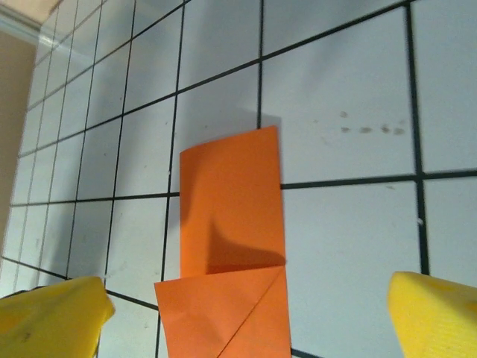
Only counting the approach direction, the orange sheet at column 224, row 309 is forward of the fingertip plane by 7.5 cm.
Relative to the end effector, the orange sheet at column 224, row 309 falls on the left.
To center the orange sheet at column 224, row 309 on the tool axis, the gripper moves 1.2 cm left and 9.8 cm down.
